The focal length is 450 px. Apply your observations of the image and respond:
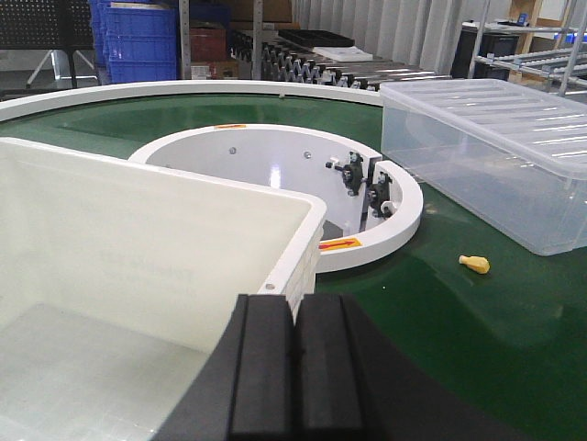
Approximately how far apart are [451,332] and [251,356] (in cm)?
56.8

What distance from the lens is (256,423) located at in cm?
7.7

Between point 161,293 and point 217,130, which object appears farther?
point 217,130

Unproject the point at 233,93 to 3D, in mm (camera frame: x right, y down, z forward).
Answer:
(-222, -425, 1701)

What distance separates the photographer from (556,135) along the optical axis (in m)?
0.840

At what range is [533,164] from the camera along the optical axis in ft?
2.446

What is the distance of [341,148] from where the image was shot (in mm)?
1143

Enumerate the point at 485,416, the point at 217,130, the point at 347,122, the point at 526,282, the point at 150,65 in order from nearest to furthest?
the point at 485,416 < the point at 526,282 < the point at 217,130 < the point at 347,122 < the point at 150,65

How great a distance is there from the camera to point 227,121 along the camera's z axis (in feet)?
4.528

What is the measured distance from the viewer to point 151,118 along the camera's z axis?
1367 mm

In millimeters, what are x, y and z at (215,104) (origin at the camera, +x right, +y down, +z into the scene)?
(-266, -351, 1559)

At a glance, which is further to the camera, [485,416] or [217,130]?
[217,130]

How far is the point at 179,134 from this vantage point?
44.45 inches

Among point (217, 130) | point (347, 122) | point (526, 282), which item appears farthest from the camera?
point (347, 122)

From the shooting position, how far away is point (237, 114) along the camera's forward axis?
1.457m

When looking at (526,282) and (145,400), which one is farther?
(526,282)

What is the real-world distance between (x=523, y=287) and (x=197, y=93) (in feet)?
4.303

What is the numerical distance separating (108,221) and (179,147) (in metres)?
0.631

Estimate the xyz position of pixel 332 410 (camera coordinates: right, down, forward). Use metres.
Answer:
(0.007, 0.036, 0.080)

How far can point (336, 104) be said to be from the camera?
1.645m

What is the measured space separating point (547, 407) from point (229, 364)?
533mm

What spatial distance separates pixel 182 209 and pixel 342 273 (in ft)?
1.057

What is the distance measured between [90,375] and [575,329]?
61.4cm
